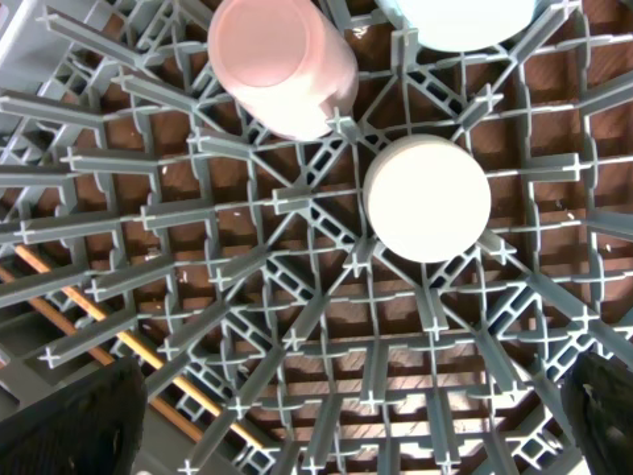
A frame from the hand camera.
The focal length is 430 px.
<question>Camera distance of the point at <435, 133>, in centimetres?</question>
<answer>28.3 centimetres.</answer>
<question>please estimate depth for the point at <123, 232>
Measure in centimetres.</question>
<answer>34.3 centimetres.</answer>
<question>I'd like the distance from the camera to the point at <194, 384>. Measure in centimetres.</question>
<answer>33.6 centimetres.</answer>
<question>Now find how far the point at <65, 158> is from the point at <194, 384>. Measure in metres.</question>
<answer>0.198 metres.</answer>
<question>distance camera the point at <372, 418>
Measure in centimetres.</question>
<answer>32.3 centimetres.</answer>
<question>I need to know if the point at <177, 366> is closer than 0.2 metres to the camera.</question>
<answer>No.</answer>
